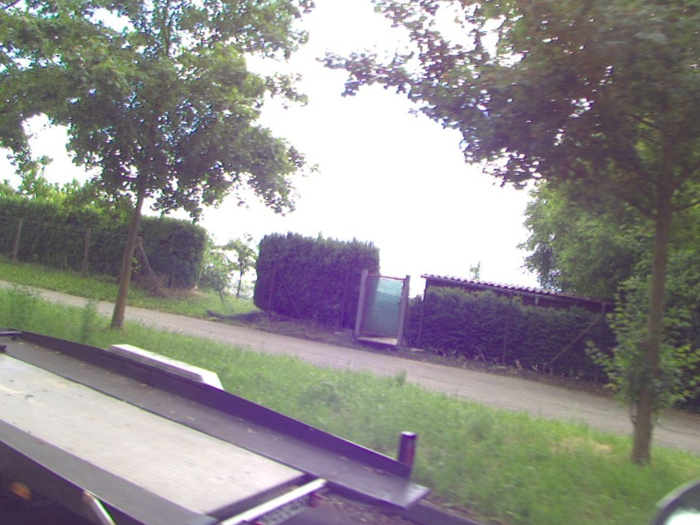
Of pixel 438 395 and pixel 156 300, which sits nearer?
pixel 438 395

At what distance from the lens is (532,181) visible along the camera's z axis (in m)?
5.55

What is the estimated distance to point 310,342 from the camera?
15.0 meters

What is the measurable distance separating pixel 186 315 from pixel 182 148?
9.22 metres

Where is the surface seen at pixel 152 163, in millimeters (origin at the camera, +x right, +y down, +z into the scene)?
(-3189, -1534, 10118)

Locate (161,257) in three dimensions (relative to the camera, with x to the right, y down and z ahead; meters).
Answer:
(-5.92, -0.15, 19.65)

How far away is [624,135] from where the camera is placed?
17.1 feet

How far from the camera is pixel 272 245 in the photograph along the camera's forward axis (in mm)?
17391

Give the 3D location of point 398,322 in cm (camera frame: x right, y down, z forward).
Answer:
(120, 145, 1566)

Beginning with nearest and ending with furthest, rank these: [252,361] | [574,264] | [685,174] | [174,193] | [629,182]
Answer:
1. [629,182]
2. [685,174]
3. [252,361]
4. [174,193]
5. [574,264]

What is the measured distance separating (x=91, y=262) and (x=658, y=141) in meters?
18.9

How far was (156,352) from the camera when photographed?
24.3 feet

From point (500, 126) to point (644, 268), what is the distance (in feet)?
30.5

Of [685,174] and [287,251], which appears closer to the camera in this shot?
[685,174]

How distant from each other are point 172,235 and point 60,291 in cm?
369

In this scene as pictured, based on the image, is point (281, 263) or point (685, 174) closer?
point (685, 174)

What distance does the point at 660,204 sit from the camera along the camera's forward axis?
5976 mm

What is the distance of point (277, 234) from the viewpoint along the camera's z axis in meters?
17.5

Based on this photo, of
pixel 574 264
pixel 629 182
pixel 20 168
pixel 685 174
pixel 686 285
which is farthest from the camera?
pixel 574 264

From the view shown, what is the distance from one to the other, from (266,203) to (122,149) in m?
2.41

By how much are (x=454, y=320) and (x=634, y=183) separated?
9.81m

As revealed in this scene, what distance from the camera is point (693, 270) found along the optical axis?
11940mm

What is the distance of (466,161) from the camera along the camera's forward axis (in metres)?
6.26
